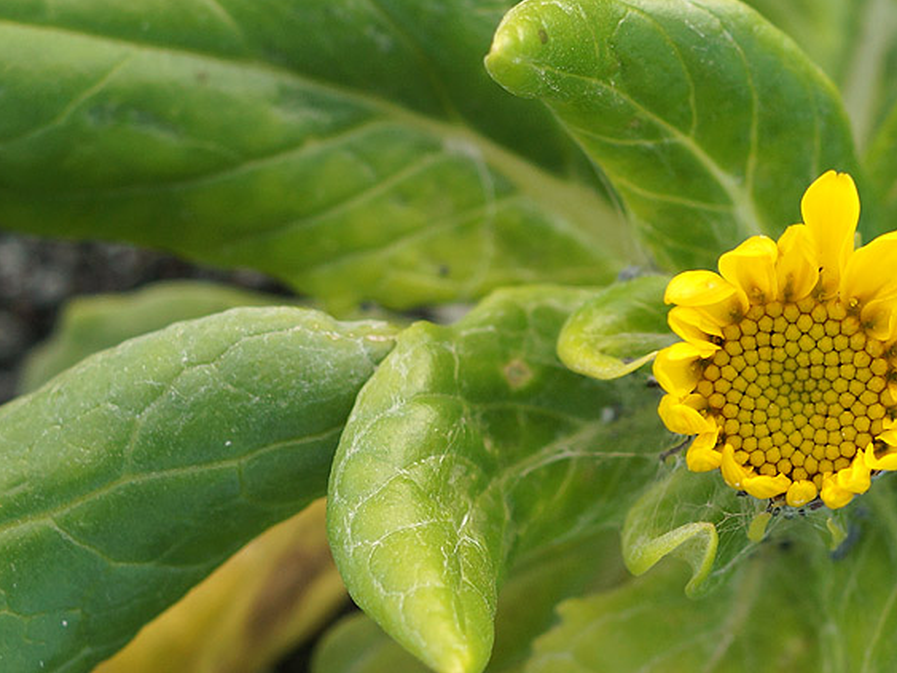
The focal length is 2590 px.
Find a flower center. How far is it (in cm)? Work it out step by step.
Location: (797, 388)
Opposite edges: (701, 396), (888, 378)
Apparent span = √((888 − 701)² + (396 − 378)²) = 188 px
Real span ≈ 2.0 cm
Distance = focal length × real span / apparent span = 2590 × 2.0 / 188 = 27.6 cm
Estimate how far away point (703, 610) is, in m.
0.308
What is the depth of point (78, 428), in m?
0.275
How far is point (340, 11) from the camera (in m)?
0.317
